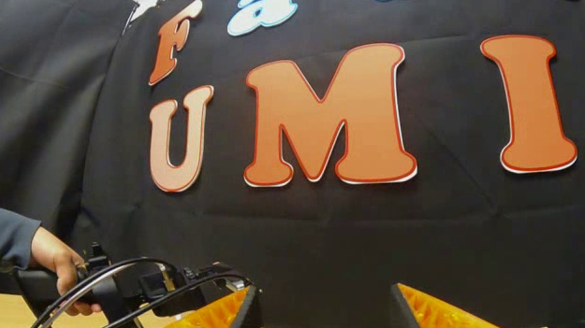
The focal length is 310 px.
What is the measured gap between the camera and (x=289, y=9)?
2.163ft

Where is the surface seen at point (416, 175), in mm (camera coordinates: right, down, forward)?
(199, 21, 455)

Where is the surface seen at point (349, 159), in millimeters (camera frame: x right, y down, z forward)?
(100, -9, 518)

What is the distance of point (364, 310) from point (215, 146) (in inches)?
20.44

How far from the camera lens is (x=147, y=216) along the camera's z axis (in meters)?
0.821

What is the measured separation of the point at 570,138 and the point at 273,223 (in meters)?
0.578

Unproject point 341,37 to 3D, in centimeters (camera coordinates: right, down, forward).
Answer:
(9.6, -29.8, 56.6)

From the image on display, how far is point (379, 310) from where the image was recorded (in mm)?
453

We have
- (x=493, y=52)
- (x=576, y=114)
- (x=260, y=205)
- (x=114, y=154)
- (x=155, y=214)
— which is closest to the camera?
(x=576, y=114)

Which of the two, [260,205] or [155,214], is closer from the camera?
[260,205]

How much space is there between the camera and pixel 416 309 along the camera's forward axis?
0.110 meters

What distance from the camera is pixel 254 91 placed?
0.654 meters

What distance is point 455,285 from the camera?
0.398 m

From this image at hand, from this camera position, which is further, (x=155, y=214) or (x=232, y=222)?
(x=155, y=214)

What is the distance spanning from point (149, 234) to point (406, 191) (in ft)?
2.399

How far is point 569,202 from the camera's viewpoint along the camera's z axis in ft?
1.027

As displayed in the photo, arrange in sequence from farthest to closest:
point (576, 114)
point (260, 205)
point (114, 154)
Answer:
1. point (114, 154)
2. point (260, 205)
3. point (576, 114)

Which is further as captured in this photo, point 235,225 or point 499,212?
point 235,225

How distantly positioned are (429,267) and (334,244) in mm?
175

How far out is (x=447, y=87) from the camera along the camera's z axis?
17.42 inches

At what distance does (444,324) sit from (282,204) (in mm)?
502

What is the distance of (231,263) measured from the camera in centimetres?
63.5

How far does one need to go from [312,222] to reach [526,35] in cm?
57.8
